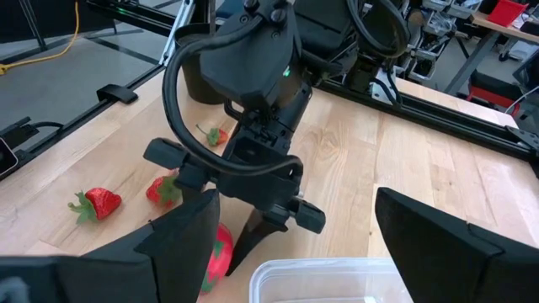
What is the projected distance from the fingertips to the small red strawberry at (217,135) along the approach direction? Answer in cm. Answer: approximately 28.0 cm
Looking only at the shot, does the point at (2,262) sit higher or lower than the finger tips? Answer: lower
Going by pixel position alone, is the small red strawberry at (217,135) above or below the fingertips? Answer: above
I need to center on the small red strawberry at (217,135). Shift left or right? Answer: left
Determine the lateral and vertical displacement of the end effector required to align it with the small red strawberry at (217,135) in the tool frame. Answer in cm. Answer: 8.7 cm to the left, then 6.0 cm down
